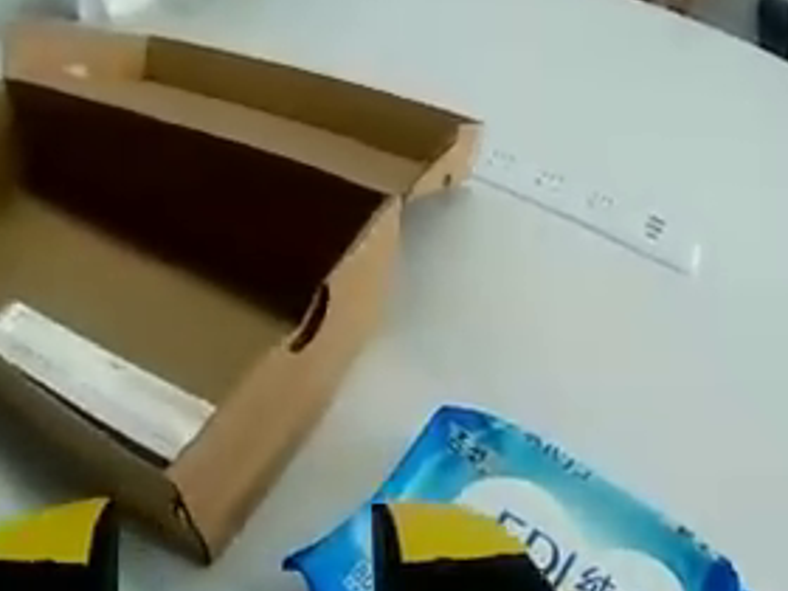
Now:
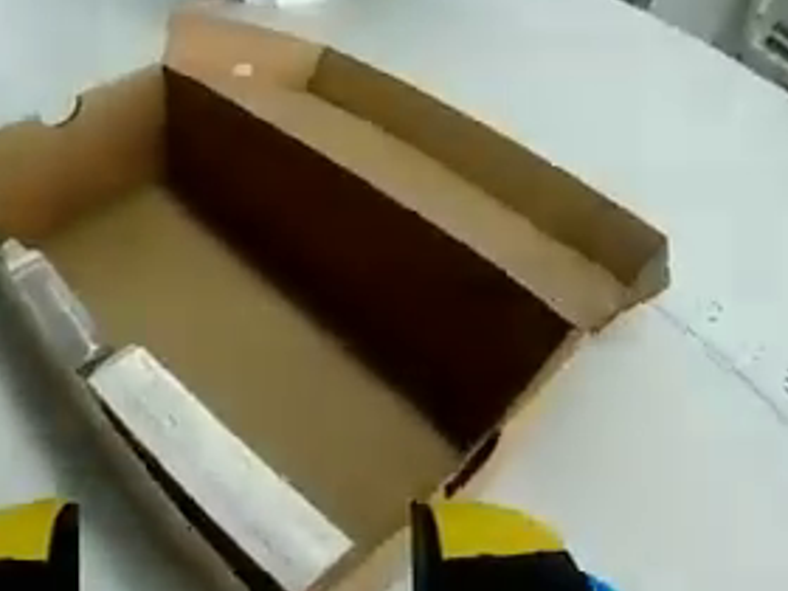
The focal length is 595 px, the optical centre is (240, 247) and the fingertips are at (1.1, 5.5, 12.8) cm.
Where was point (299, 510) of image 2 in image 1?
[172, 398]
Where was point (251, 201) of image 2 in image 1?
[102, 177]
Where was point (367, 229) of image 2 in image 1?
[204, 174]
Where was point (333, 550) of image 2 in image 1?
[201, 418]
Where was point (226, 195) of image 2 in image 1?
[83, 182]
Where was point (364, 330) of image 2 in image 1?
[219, 261]
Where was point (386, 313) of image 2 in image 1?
[233, 238]
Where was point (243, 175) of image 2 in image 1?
[90, 158]
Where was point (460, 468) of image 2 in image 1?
[300, 329]
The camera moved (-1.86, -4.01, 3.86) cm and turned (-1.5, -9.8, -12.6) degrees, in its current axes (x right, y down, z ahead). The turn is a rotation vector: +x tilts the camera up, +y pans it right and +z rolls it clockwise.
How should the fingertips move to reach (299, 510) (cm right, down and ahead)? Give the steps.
Match in image 1: (172, 398)
Lens distortion: too large to triangulate
Depth by eye ≈ 18.0 cm
Right of the camera ≈ 1.9 cm
Down from the camera ≈ 8.6 cm
Offset = (right, down, depth) - fingertips = (1.9, 8.6, 18.0) - (1.1, 5.5, 12.8) = (0.8, 3.1, 5.2) cm
Would the fingertips close on that exact spot? no
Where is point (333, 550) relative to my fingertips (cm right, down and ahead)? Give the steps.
Match in image 1: (201, 418)
Lens distortion: too large to triangulate
Depth by eye ≈ 16.8 cm
Right of the camera ≈ 2.9 cm
Down from the camera ≈ 9.5 cm
Offset = (right, down, depth) - fingertips = (2.9, 9.5, 16.8) - (1.1, 5.5, 12.8) = (1.8, 4.0, 4.0) cm
Would the fingertips close on that exact spot? no
